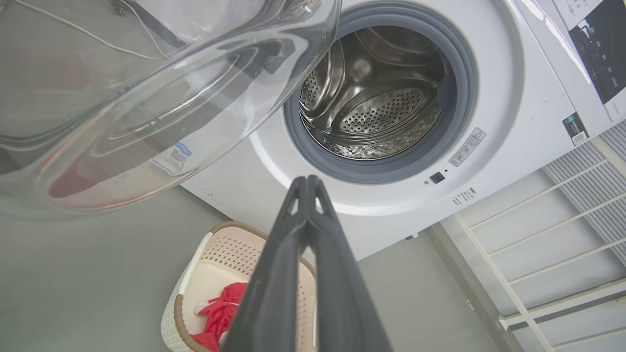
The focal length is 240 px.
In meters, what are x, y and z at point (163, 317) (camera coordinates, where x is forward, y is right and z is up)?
(0.406, -0.256, -0.256)

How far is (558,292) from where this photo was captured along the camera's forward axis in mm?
1459

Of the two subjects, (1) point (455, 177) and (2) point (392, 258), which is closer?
(1) point (455, 177)

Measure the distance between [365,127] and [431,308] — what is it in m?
0.954

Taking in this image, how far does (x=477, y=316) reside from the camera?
1478mm

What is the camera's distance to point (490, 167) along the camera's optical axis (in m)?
0.462

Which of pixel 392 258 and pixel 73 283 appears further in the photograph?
pixel 392 258

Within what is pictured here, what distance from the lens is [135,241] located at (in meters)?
0.492

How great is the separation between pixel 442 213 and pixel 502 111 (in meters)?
0.240

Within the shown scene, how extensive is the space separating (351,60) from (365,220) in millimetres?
500

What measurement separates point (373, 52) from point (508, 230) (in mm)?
1717

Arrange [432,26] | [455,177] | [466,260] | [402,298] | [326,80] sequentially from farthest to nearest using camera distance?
[466,260], [402,298], [326,80], [455,177], [432,26]

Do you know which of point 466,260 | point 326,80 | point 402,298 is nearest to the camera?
point 326,80

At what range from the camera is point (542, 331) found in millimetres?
1491

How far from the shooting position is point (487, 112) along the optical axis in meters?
0.422

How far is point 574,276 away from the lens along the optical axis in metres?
1.412

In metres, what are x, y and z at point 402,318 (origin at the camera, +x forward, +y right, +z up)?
(0.946, 0.364, -0.597)

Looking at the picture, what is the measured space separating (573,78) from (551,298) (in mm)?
1888

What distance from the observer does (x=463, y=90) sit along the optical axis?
40.6cm

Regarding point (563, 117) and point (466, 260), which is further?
point (466, 260)

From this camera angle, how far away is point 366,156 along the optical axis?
1.851ft

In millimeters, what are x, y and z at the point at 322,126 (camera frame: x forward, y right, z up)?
(894, 40, 160)

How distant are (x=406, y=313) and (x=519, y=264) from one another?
1222mm
